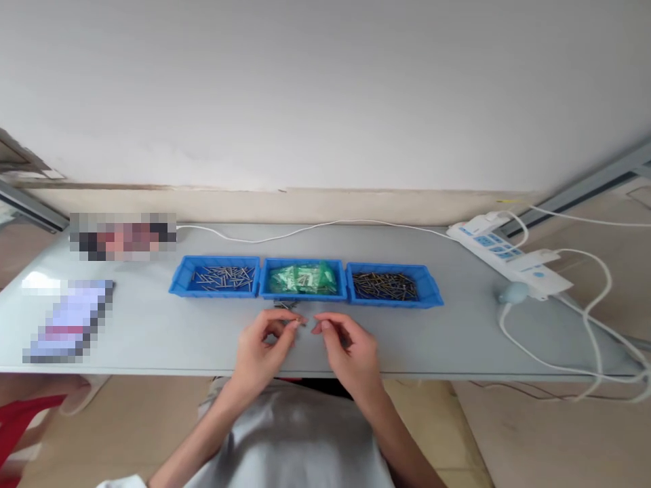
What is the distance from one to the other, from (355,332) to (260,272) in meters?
0.191

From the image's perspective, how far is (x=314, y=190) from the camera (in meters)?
0.440

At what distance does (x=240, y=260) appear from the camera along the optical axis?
40.1cm

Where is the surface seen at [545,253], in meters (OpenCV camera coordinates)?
(0.388, 0.024, 0.465)

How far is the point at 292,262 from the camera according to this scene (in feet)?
1.324

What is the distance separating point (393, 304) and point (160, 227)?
0.495 metres

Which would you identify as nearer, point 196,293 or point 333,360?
point 333,360

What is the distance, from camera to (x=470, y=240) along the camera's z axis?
55.3 cm

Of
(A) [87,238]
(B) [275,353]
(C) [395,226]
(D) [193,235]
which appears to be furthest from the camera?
(C) [395,226]

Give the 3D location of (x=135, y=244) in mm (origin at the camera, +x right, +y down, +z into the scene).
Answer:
(-379, 1, 361)

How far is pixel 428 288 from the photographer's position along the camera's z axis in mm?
417

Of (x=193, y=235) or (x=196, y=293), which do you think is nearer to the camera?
(x=196, y=293)

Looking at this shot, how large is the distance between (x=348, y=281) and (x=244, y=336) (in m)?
0.200

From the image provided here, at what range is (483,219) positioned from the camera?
1.748 ft

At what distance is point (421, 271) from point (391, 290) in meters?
0.074

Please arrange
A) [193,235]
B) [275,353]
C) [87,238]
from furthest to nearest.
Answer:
1. [193,235]
2. [87,238]
3. [275,353]

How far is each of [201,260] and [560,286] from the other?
689 mm

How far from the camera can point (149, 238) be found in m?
0.379

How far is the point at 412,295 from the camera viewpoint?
0.428 meters

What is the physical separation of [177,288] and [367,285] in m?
0.346

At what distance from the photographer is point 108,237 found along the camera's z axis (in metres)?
0.331

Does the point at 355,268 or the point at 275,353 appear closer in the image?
the point at 275,353

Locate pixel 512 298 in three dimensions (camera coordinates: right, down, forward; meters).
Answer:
(0.315, 0.125, 0.435)
